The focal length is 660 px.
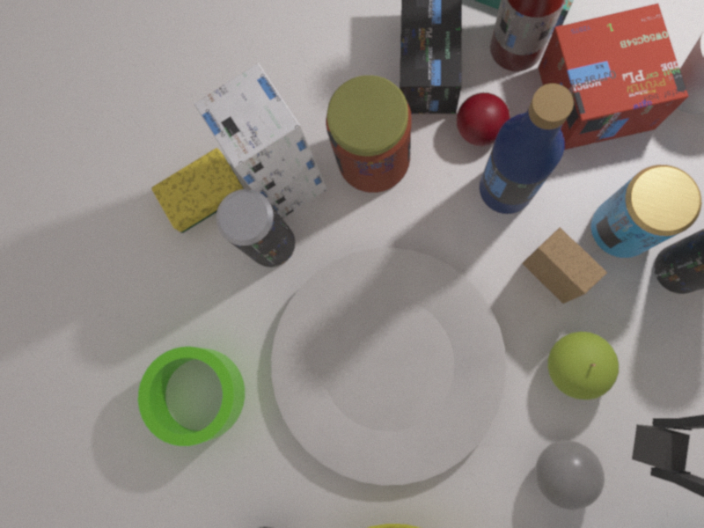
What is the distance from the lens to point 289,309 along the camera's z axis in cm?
70.6

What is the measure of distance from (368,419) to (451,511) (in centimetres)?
12.5

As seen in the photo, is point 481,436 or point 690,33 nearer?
point 481,436

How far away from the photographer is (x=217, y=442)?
0.707 m

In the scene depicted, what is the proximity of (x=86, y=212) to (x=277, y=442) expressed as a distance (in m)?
0.340

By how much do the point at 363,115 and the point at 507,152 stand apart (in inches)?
5.30

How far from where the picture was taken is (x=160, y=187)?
0.731 m

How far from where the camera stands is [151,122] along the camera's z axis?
2.535 feet

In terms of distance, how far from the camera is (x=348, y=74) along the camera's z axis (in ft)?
2.503

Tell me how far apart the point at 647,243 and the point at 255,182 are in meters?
0.369

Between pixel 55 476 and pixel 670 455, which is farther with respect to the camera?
pixel 55 476

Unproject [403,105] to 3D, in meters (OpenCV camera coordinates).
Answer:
(0.047, -0.146, 0.610)

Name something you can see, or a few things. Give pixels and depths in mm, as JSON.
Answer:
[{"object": "ball", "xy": [481, 118], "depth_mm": 685}, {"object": "jar", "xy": [370, 133], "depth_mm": 608}, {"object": "can", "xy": [647, 211], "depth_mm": 589}, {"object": "box", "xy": [564, 267], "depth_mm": 620}]

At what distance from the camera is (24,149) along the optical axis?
0.780m

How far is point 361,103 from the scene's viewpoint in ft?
2.013

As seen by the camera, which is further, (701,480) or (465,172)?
(465,172)

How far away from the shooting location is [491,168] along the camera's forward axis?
634 millimetres

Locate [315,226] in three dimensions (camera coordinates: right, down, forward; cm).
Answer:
(-4.1, -4.1, 73.7)
